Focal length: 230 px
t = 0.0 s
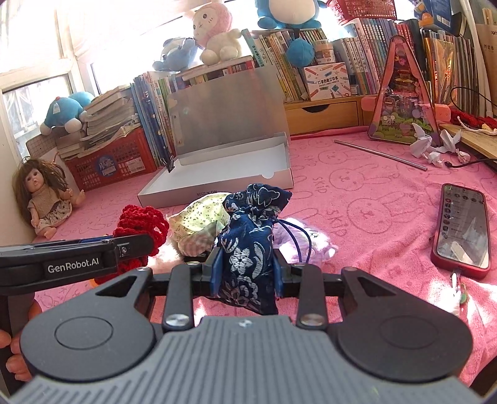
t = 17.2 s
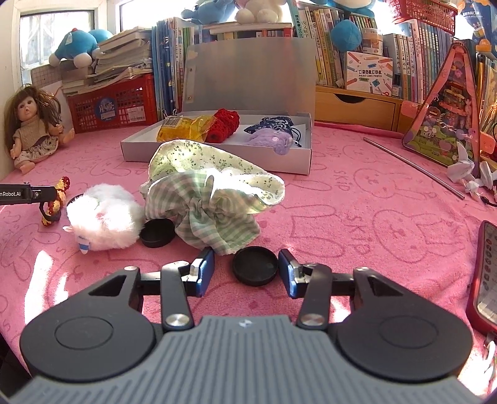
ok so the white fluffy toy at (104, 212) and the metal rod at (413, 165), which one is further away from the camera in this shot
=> The metal rod
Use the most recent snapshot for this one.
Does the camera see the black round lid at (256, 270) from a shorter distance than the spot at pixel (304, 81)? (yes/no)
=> Yes
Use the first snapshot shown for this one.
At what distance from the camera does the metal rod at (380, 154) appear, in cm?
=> 40.2 cm
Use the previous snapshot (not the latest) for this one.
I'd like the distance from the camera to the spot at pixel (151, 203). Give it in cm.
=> 42.7 cm
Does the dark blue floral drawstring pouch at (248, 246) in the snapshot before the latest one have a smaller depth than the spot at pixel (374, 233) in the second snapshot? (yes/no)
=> Yes
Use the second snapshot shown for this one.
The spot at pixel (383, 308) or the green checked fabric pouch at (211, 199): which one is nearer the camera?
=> The spot at pixel (383, 308)
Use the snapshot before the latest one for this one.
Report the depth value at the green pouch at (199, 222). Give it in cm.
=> 24.3 cm
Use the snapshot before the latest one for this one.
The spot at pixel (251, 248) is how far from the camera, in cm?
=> 12.3 cm
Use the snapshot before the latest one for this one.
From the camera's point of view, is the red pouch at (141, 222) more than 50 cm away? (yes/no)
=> No
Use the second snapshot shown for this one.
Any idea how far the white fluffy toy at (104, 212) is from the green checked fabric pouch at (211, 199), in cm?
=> 10.2 cm
